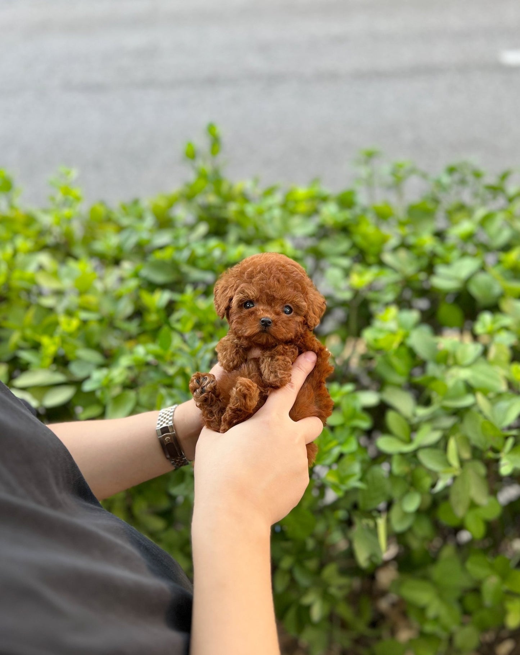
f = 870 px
I want to know how far the silver wristwatch is from the camera. (in metres) Format: JSON

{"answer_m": 0.761}

